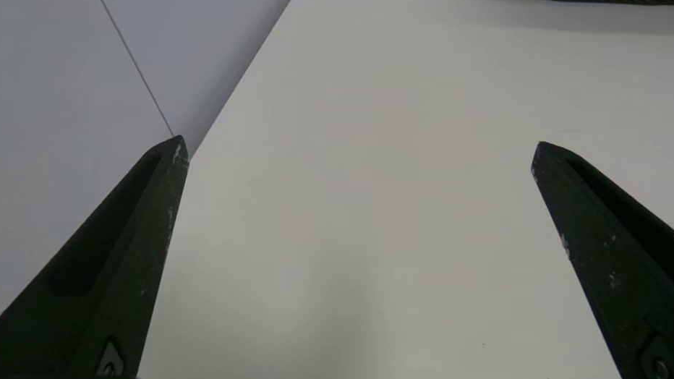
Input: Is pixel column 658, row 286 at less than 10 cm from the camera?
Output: Yep
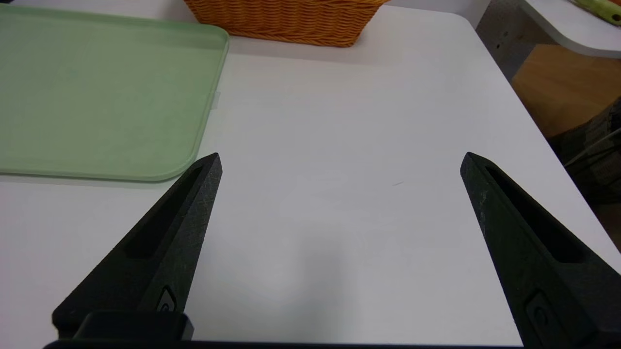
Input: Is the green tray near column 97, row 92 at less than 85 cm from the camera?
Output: Yep
